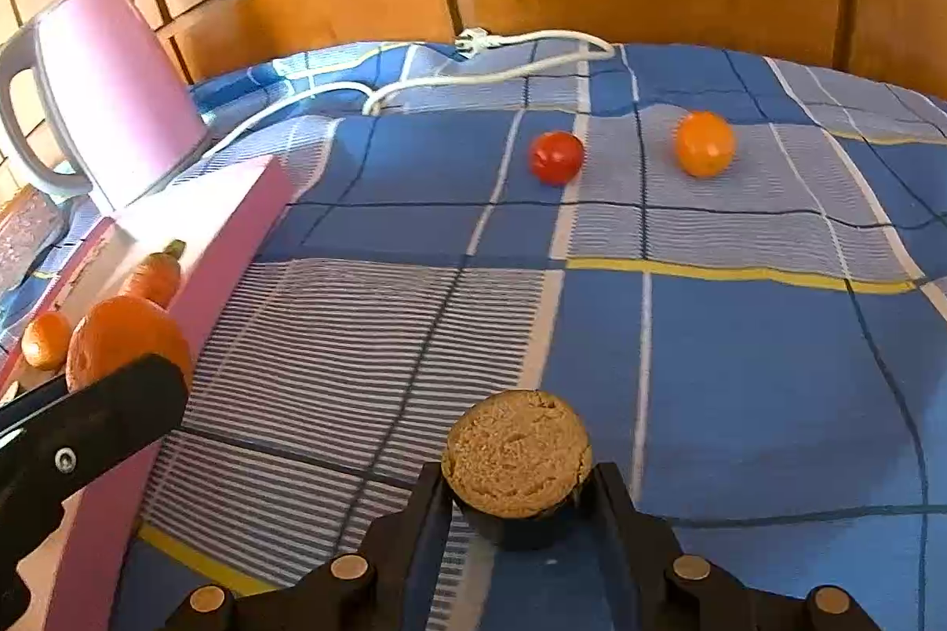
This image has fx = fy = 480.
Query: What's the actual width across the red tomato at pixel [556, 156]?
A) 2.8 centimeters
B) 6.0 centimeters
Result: A
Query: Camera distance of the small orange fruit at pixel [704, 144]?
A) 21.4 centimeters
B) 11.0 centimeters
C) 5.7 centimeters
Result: A
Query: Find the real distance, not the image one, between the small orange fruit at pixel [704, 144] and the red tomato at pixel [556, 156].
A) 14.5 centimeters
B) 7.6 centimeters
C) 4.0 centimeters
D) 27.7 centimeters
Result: B
